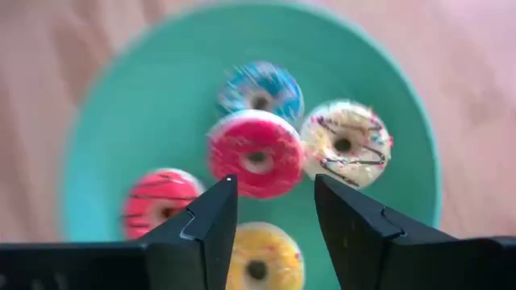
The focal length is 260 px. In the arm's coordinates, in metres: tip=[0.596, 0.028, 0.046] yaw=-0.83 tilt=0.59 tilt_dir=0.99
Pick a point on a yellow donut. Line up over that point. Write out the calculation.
Yellow donut: at (268, 265)
Where the gripper would land: (285, 191)
Gap right in the picture ≈ -0.010 m
Gap up in the picture ≈ -0.036 m
Picture right, in the arm's axes = (cos(yaw), sin(yaw)) = (cos(-0.83), sin(-0.83)) = (0.675, -0.738)
Picture up, in the arm's axes = (-sin(yaw), cos(yaw)) = (0.738, 0.675)
Move = gap right × picture right + gap up × picture up = -0.010 × (0.675, -0.738) + (-0.036) × (0.738, 0.675) = (-0.033, -0.017) m
Target = tip + move = (0.596, 0.028) + (-0.033, -0.017) = (0.563, 0.011) m
Distance to move = √((-0.033)² + (-0.017)²) = 0.037 m
Lined up before moving (within 0.02 m)? 0.037 ≥ 0.02, so no
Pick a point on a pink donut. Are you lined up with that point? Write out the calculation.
Pink donut: at (255, 143)
Where the gripper would land: (285, 191)
Gap right in the picture ≈ -0.012 m
Gap up in the picture ≈ 0.022 m
Picture right, in the arm's axes = (cos(yaw), sin(yaw)) = (cos(-0.83), sin(-0.83)) = (0.675, -0.738)
Picture up, in the arm's axes = (-sin(yaw), cos(yaw)) = (0.738, 0.675)
Move = gap right × picture right + gap up × picture up = -0.012 × (0.675, -0.738) + 0.022 × (0.738, 0.675) = (0.008, 0.024) m
Target = tip + move = (0.596, 0.028) + (0.008, 0.024) = (0.604, 0.052) m
Distance to move = √(0.008² + 0.024²) = 0.025 m
Lined up (within 0.02 m)? 0.025 ≥ 0.02, so no
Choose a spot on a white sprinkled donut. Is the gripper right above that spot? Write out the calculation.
White sprinkled donut: at (347, 138)
Where the gripper would land: (285, 191)
Gap right in the picture ≈ 0.032 m
Gap up in the picture ≈ 0.028 m
Picture right, in the arm's axes = (cos(yaw), sin(yaw)) = (cos(-0.83), sin(-0.83)) = (0.675, -0.738)
Picture up, in the arm's axes = (-sin(yaw), cos(yaw)) = (0.738, 0.675)
Move = gap right × picture right + gap up × picture up = 0.032 × (0.675, -0.738) + 0.028 × (0.738, 0.675) = (0.042, -0.005) m
Target = tip + move = (0.596, 0.028) + (0.042, -0.005) = (0.638, 0.023) m
Distance to move = √(0.042² + (-0.005)²) = 0.042 m
Lined up (within 0.02 m)? 0.042 ≥ 0.02, so no
